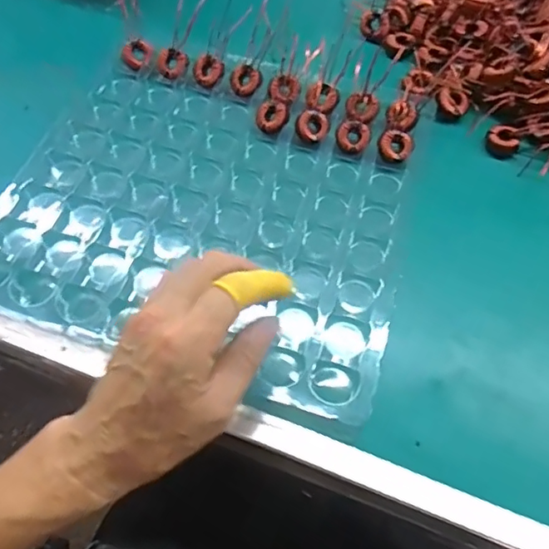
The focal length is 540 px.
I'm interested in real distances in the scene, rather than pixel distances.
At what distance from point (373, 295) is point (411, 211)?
0.262 feet

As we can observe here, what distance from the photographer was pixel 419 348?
36.5 cm

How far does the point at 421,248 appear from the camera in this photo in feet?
1.318

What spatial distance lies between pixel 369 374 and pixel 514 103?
0.273m

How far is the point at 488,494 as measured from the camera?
12.86 inches

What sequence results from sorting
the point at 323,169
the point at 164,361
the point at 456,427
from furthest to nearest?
1. the point at 323,169
2. the point at 456,427
3. the point at 164,361

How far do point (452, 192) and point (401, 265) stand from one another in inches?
3.12

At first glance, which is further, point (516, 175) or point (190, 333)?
point (516, 175)

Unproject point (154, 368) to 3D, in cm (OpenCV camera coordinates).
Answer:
(-5.6, 4.4, 24.9)

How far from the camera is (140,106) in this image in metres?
0.445

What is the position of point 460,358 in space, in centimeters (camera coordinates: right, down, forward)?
(12.2, 5.5, 36.1)

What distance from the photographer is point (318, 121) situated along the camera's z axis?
0.436m

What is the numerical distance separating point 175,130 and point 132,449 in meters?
0.276

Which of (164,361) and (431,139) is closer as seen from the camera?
(164,361)

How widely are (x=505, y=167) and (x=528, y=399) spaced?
0.191 meters

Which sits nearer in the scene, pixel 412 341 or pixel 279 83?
pixel 412 341

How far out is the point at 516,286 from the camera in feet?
1.266

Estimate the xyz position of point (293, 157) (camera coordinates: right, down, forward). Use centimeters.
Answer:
(1.5, -9.3, 42.9)

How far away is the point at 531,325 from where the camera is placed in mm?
369

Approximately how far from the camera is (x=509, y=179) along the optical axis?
0.432 meters

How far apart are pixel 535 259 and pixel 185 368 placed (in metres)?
0.274

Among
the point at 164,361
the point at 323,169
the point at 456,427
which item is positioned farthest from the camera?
the point at 323,169

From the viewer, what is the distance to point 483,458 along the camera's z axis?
332 millimetres
